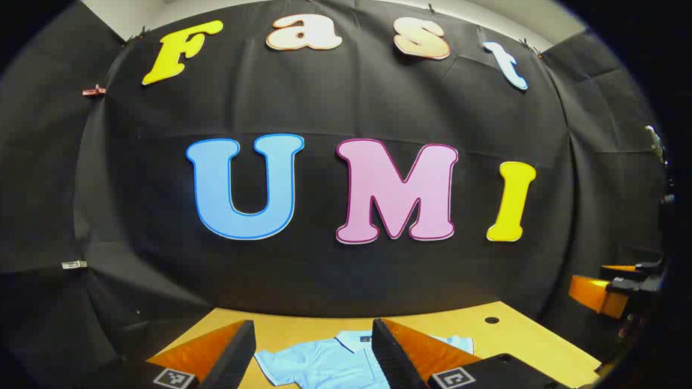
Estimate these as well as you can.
Checking: how far is pixel (121,297) from my camera right now (inches)? 17.3 in or so.
Has pixel (268,287) got more than 50 in of space between it and the camera? Nope
How far does the camera sit from pixel (418,151) (inches)? 25.2 in or so.
For this image, determine the depth of pixel (318,97). (in inches) I'd estimate 24.1 in.
Can you tell how far pixel (332,264) is from the camera (inches)? About 25.4 in.
Find which of pixel (147,369) and pixel (284,330) lies farther from the camera. pixel (284,330)
